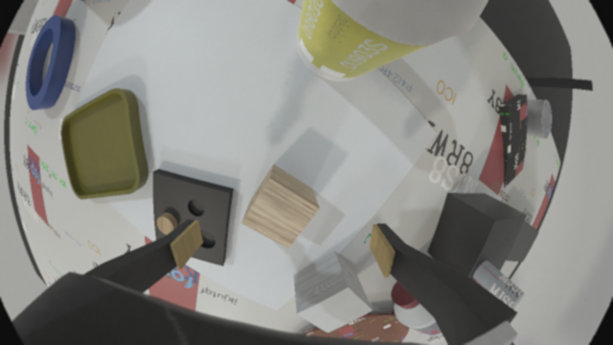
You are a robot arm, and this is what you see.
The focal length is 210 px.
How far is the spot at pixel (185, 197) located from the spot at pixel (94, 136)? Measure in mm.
111
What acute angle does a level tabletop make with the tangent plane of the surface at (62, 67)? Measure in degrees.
90
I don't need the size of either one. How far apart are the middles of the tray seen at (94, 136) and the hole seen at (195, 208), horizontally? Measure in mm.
112
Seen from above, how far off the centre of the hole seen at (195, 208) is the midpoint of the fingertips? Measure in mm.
62
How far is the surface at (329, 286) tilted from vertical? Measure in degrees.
0
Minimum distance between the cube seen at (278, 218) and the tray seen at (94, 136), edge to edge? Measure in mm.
85
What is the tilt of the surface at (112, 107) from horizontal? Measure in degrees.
0
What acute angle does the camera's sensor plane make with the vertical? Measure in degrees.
73
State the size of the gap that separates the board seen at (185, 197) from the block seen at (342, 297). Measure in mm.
59
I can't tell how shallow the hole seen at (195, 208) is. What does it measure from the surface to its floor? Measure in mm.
4
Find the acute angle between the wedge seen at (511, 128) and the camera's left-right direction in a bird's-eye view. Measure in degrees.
66
